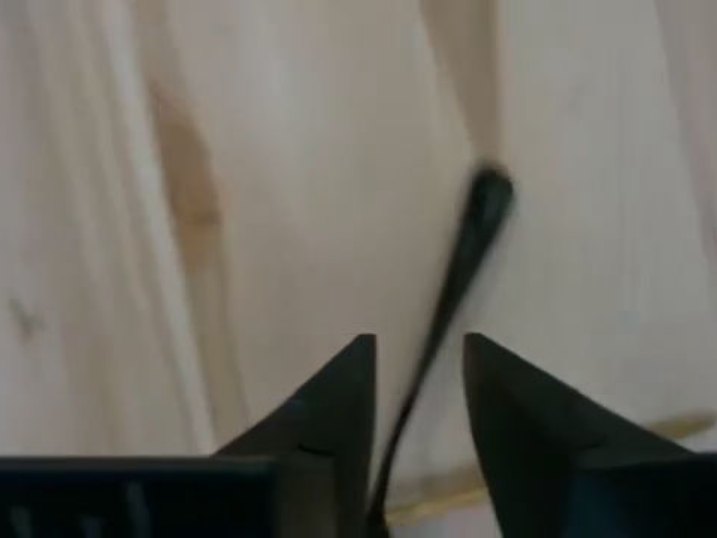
Operator: Looking at this frame, how far are the fingertips from the thin dark spoon near <459, 284> (centimeters)?
Robot: 5.6 centimetres
